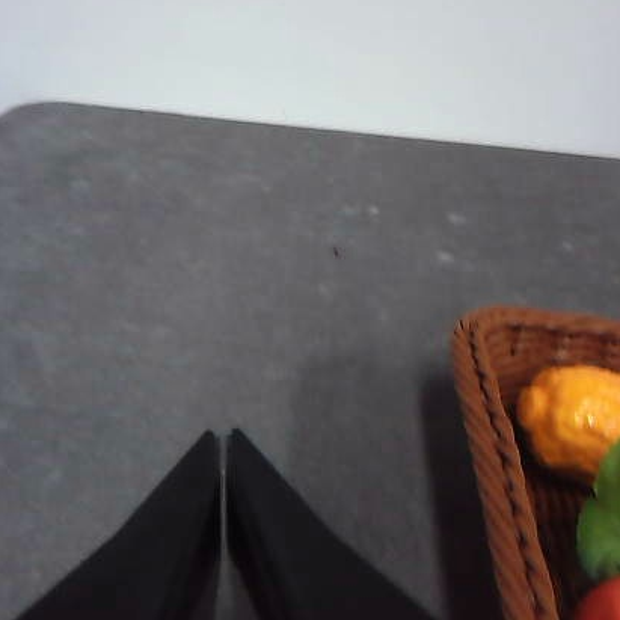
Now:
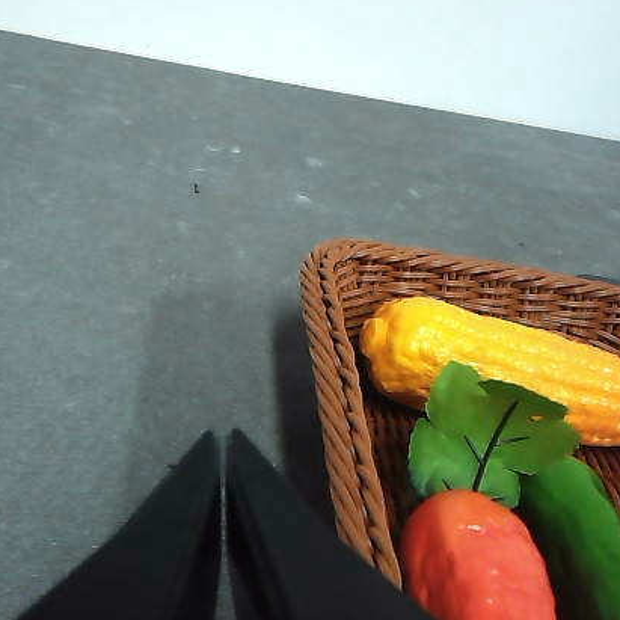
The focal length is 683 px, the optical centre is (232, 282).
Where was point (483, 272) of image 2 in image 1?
out of view
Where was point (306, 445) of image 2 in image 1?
[463, 519]
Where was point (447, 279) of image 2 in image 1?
[610, 346]
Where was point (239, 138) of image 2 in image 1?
[376, 198]
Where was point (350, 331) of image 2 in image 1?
[506, 401]
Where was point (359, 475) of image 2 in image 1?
[525, 559]
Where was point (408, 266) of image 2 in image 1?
[565, 333]
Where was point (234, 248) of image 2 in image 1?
[377, 311]
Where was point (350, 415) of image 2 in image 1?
[512, 494]
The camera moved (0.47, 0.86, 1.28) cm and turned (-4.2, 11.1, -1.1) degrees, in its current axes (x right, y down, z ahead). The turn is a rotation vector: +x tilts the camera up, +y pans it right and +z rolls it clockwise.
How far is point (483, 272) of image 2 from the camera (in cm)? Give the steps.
In image 1: out of view, so can't triangulate
Estimated depth: about 32.2 cm
